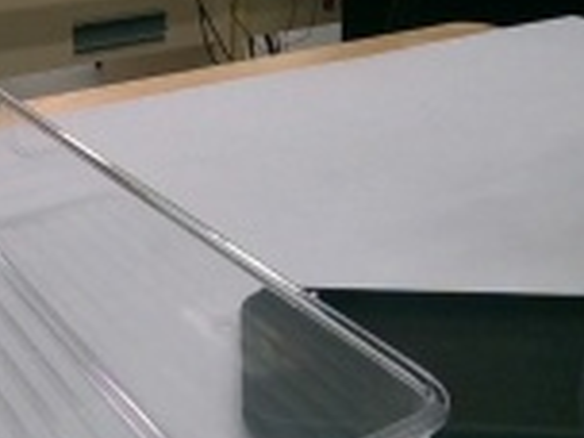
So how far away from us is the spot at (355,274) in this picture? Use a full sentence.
The spot at (355,274) is at a depth of 34.4 cm.
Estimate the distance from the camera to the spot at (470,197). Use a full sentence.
From the viewpoint of this photo, the spot at (470,197) is 42.1 cm away.
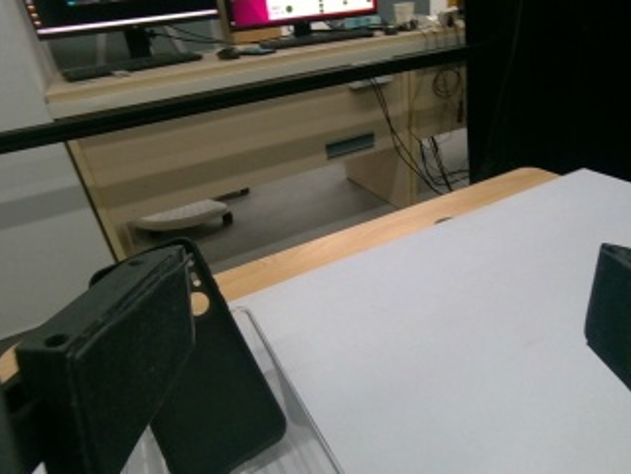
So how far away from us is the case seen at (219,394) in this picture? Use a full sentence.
The case seen at (219,394) is at a depth of 30.2 cm.
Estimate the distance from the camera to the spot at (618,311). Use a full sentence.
From the viewpoint of this photo, the spot at (618,311) is 8.1 cm away.
